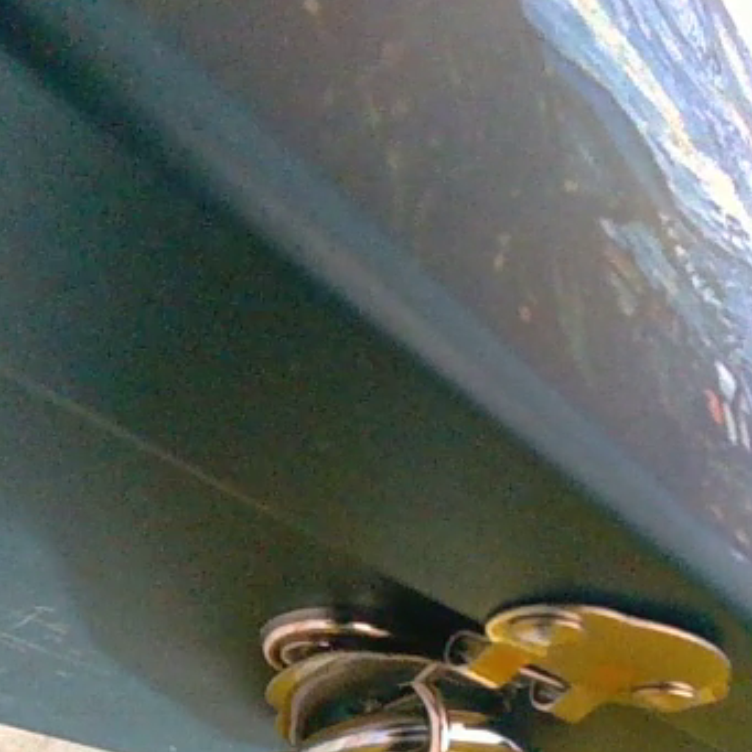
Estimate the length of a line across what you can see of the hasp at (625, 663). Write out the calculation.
True size ≈ 2.1 cm
Edge pixels: (468, 663), (731, 663)
Size in the image = 731 - 468 = 263 px
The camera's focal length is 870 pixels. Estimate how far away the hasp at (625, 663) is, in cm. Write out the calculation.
Depth = focal length × true size / size in the image = 870 × 2.1 / 263 = 6.9 cm
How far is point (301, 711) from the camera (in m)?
0.083
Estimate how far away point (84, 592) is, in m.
0.076
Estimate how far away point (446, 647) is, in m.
0.079
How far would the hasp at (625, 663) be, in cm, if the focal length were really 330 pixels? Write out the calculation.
Depth = focal length × true size / size in the image = 330 × 2.1 / 263 = 2.6 cm
